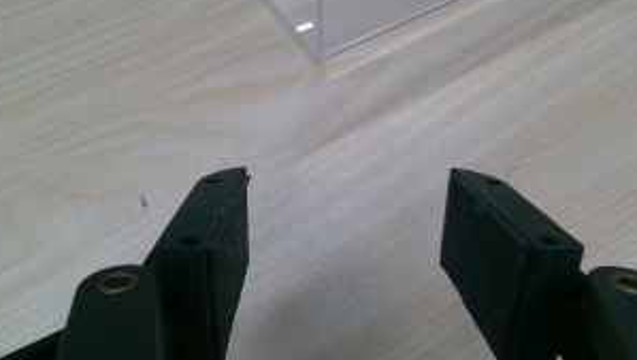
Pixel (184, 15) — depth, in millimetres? Around 182 millimetres
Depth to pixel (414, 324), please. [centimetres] Around 12.1 centimetres
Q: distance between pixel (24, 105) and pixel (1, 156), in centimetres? Around 2.1 centimetres
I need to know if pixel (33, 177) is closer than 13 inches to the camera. Yes
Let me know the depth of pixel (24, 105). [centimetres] Around 16.0 centimetres
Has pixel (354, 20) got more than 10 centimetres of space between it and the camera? Yes
